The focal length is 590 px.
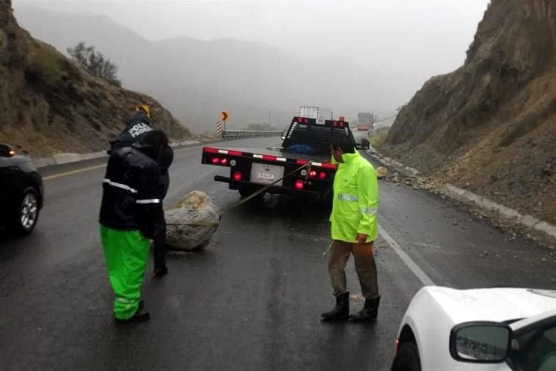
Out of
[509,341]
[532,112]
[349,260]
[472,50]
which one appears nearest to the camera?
[509,341]

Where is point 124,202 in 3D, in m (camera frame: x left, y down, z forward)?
(1.29, 0.14, 4.95)

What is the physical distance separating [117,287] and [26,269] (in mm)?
1961

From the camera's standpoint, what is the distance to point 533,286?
6.91 metres

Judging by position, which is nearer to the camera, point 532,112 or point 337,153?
point 337,153

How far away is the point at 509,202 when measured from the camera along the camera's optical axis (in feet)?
41.7

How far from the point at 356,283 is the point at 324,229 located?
3.28 meters

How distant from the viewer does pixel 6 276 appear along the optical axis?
6125mm

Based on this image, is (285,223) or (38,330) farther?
(285,223)

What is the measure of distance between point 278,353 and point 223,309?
3.64ft

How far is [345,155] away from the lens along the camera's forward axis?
545 cm

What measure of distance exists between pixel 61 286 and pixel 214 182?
9197 millimetres

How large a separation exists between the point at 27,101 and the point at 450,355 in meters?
23.1

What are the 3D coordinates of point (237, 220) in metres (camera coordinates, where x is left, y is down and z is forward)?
(0.71, 0.61, 10.23)

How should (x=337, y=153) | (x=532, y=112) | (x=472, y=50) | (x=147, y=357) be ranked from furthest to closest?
1. (x=472, y=50)
2. (x=532, y=112)
3. (x=337, y=153)
4. (x=147, y=357)

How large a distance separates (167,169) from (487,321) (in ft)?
16.3

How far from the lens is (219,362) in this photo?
4.36m

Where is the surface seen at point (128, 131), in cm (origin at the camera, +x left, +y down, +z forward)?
(165, -60, 648)

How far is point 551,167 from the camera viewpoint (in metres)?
12.9

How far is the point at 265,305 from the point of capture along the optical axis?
225 inches

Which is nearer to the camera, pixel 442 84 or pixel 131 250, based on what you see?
pixel 131 250

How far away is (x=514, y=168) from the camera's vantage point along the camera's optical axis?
1450 cm

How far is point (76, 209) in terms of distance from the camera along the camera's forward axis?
1024 cm
